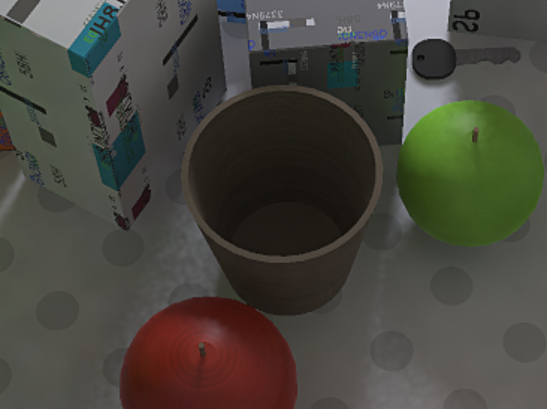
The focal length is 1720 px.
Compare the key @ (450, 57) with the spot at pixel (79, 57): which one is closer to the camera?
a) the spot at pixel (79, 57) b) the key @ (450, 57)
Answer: a)
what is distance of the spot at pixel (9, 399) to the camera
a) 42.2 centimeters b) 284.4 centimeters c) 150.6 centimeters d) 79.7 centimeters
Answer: d)
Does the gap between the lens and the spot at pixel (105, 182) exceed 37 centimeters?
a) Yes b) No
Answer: a)
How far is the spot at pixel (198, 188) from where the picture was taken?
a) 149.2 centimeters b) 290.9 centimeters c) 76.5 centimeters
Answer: c)
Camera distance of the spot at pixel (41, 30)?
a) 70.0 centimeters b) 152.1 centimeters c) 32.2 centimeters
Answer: a)
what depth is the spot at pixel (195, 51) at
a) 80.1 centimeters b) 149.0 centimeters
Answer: a)
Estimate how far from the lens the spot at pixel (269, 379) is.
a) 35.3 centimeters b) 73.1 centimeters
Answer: b)
